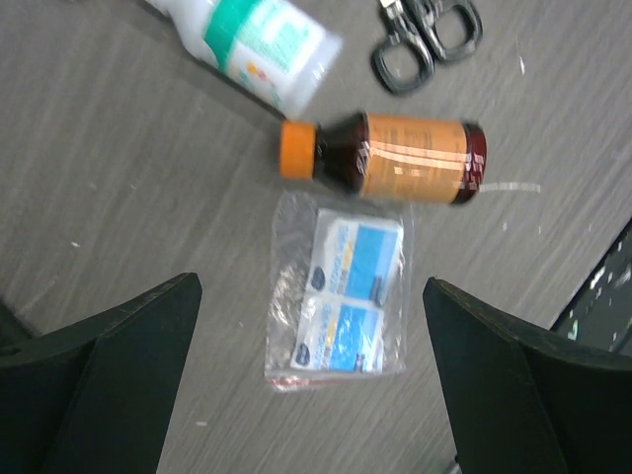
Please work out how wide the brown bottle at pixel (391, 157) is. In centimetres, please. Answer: 4.0 centimetres
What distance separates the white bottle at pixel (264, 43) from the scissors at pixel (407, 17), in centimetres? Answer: 8.9 centimetres
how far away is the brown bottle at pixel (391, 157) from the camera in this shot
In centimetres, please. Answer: 18.1 centimetres
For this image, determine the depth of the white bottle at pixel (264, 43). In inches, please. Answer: 6.5 inches
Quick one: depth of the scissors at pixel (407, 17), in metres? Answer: 0.206 metres
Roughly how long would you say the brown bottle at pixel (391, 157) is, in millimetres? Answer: 99 millimetres
